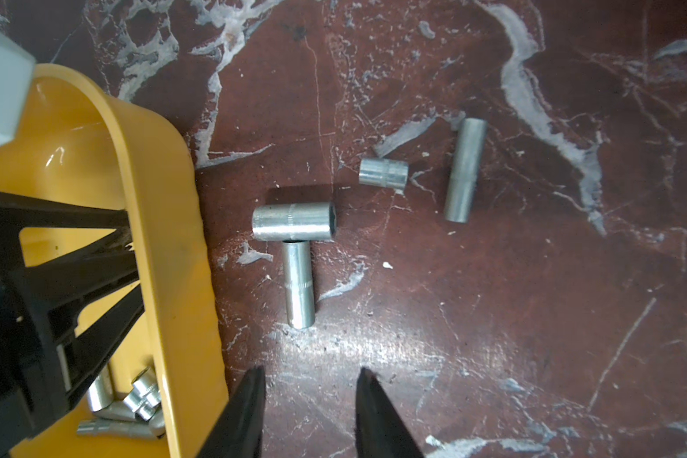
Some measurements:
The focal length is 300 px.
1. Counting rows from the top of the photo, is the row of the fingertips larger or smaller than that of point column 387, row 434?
smaller
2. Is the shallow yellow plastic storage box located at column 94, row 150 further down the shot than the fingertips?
no
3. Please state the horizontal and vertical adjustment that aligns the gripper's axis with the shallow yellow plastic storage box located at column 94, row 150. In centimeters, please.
15.9 cm to the left and 2.8 cm up
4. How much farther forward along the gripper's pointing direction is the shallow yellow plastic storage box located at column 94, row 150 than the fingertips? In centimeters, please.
15.2 cm
